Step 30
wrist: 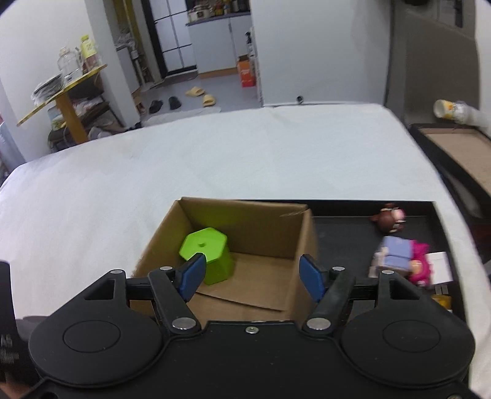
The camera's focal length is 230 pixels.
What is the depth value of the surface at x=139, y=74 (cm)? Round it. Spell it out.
two hundred fifty-one centimetres

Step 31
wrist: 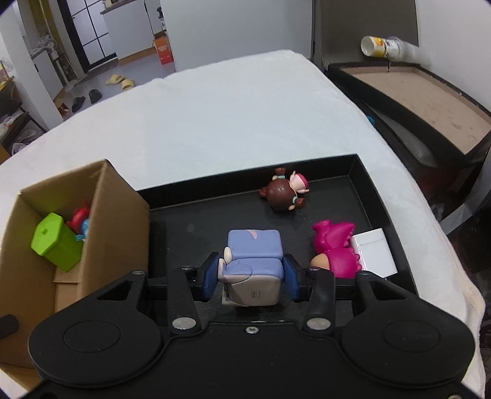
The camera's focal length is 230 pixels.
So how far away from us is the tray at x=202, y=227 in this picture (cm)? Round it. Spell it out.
twenty-three centimetres

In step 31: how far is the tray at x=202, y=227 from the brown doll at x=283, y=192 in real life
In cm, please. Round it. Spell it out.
nine centimetres

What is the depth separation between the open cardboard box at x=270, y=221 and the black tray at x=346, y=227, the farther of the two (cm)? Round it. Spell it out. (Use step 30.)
seven centimetres

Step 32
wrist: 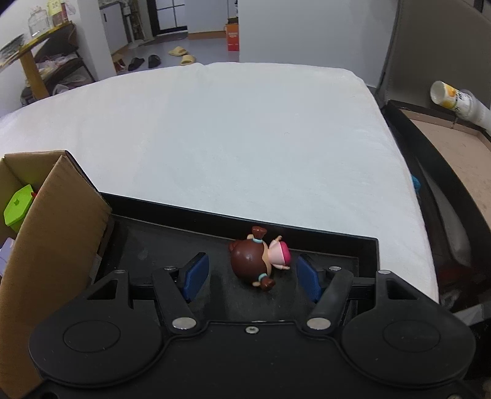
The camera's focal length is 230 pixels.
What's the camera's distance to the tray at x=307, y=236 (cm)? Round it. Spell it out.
sixteen centimetres

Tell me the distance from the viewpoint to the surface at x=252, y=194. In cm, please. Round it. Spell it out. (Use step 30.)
thirty-eight centimetres

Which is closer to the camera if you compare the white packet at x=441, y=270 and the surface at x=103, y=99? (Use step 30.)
the white packet at x=441, y=270

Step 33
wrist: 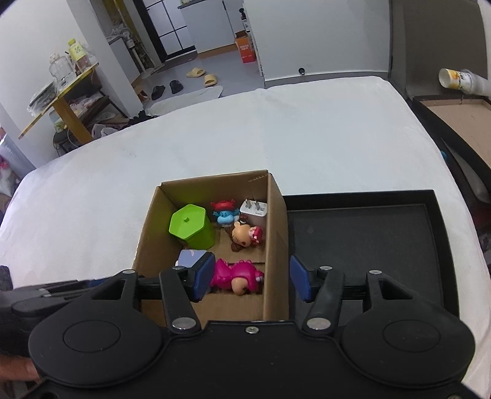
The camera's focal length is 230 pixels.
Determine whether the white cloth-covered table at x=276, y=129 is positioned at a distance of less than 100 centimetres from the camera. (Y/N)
Y

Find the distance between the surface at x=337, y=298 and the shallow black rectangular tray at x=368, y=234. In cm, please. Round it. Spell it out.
twenty-four centimetres

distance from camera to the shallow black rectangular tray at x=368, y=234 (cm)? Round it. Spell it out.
twenty-eight centimetres

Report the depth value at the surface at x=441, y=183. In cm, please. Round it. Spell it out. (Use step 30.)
thirty-three centimetres

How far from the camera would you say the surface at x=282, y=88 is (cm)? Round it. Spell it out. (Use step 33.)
fifty-four centimetres

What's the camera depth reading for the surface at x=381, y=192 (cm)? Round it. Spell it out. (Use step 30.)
thirty-four centimetres

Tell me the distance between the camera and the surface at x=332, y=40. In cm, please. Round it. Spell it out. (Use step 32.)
one hundred three centimetres

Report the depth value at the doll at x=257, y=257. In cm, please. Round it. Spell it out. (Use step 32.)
fifteen centimetres

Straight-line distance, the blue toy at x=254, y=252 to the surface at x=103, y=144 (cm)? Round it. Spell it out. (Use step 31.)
thirty-seven centimetres

